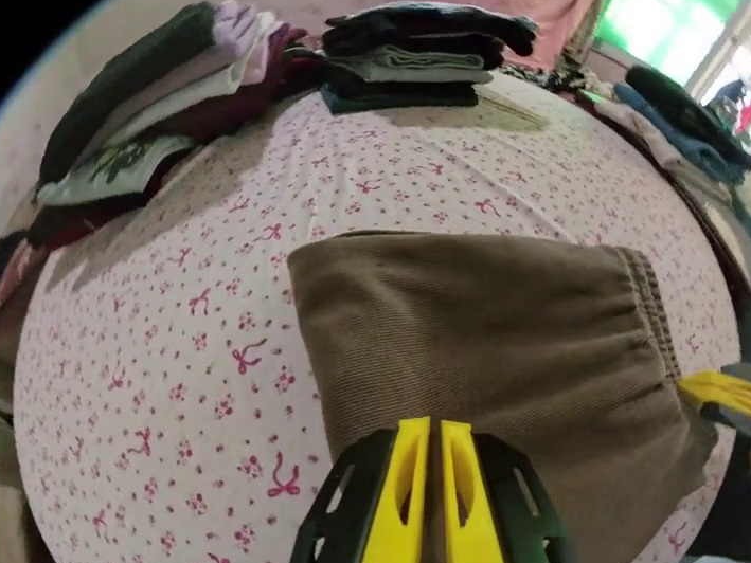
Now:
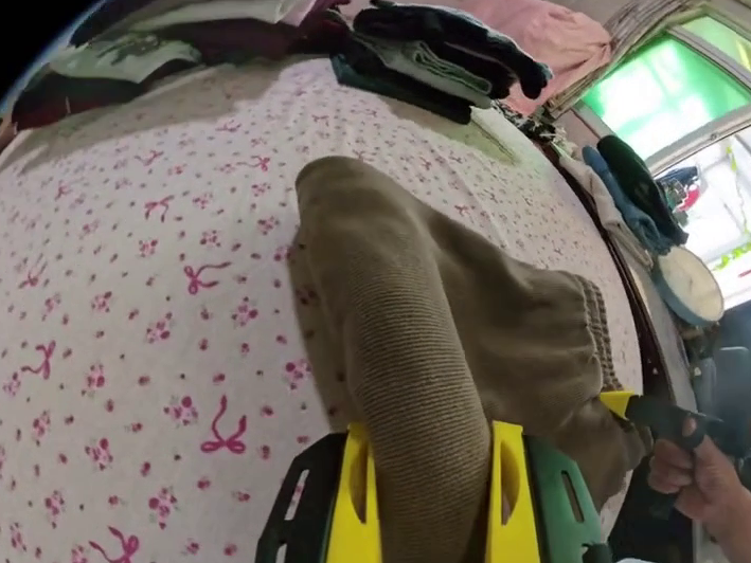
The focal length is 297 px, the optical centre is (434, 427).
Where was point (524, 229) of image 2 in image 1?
[564, 200]
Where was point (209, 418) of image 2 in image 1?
[270, 470]
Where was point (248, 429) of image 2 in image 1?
[300, 475]
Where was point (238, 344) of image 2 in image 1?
[284, 407]
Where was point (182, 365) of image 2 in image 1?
[245, 433]
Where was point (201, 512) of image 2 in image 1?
[272, 540]
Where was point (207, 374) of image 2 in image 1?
[264, 436]
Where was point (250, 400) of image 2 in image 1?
[299, 452]
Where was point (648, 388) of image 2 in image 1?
[747, 352]
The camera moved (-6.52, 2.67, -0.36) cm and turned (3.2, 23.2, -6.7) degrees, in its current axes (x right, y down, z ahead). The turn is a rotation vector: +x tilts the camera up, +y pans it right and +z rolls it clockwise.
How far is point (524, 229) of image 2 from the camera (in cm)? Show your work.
Match in image 1: (564, 200)
Lens distortion: too large to triangulate
Depth by eye ≈ 36.1 cm
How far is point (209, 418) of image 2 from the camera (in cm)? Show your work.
Match in image 1: (270, 470)
Lens distortion: too large to triangulate
Depth by eye ≈ 13.1 cm
